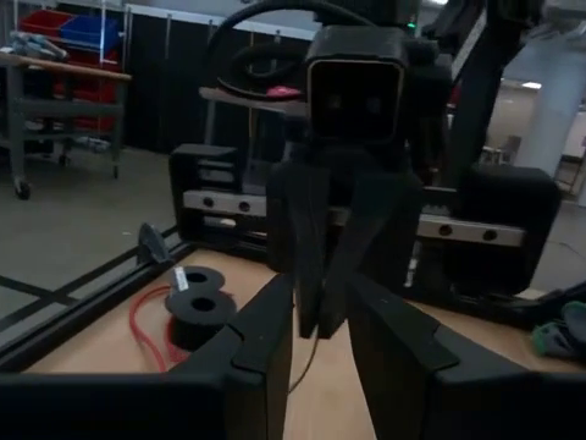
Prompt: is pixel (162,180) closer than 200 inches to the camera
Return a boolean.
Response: true

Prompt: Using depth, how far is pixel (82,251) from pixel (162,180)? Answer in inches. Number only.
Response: 71.1

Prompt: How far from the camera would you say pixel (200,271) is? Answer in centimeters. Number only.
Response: 46.8

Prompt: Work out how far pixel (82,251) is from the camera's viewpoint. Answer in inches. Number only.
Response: 84.3

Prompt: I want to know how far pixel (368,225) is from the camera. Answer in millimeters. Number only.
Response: 162

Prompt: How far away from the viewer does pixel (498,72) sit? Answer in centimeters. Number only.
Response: 43.6

